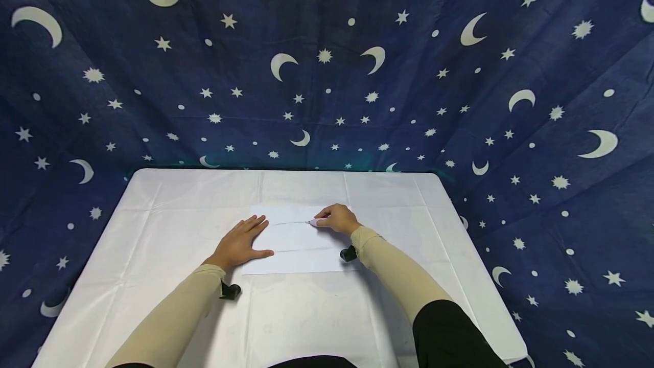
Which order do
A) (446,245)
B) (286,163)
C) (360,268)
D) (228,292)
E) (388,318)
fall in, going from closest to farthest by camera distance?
(228,292), (388,318), (360,268), (446,245), (286,163)

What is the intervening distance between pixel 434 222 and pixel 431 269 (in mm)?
171

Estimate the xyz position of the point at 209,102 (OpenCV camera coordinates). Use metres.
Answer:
(-0.291, -0.230, 0.603)

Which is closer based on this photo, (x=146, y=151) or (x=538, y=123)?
(x=538, y=123)

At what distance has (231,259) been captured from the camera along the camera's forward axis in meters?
0.55

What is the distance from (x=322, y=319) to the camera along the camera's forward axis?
53.6 centimetres

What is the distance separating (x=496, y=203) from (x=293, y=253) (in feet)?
2.04

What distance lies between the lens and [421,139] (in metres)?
0.77

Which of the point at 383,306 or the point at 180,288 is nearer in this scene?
the point at 180,288

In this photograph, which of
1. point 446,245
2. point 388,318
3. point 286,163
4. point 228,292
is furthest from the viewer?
point 286,163

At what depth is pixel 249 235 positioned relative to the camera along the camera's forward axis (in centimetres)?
61.3

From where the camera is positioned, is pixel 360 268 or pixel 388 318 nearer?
pixel 388 318

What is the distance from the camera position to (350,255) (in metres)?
0.54

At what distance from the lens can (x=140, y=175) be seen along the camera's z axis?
723 mm

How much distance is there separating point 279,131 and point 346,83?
0.785ft

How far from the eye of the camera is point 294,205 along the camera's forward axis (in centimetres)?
72.1

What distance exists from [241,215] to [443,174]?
0.76 meters

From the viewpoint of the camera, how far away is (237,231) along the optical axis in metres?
0.61

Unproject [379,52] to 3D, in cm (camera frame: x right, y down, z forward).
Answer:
(12.4, -33.3, 54.1)

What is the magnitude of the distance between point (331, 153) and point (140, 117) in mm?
533

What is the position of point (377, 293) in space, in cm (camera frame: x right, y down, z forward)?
(13.0, 30.3, 59.6)

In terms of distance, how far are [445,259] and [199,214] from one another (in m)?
0.71

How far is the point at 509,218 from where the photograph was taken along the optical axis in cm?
67.1
